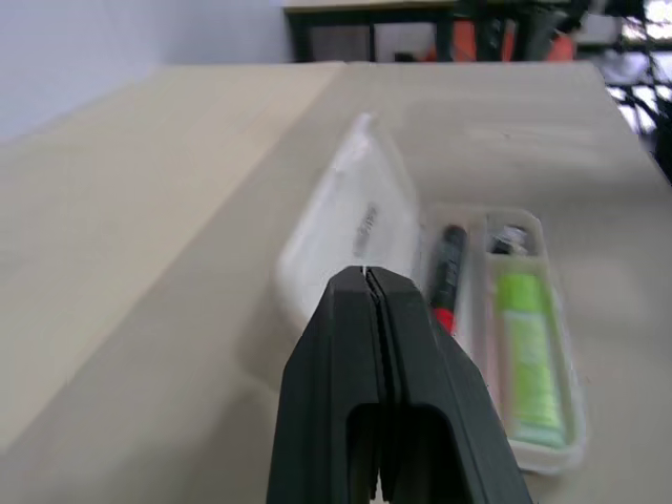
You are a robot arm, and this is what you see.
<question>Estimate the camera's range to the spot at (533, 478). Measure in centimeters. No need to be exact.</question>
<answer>About 16 cm.</answer>
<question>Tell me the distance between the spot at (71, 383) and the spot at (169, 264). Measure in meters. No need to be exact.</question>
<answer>About 0.10 m.</answer>
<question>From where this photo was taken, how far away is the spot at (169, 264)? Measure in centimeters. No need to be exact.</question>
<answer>About 30 cm.</answer>
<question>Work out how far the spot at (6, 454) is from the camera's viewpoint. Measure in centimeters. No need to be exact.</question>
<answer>About 20 cm.</answer>
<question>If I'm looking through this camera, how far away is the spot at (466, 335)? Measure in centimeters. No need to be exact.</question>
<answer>About 22 cm.</answer>
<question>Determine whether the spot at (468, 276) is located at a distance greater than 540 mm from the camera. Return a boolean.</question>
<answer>False</answer>
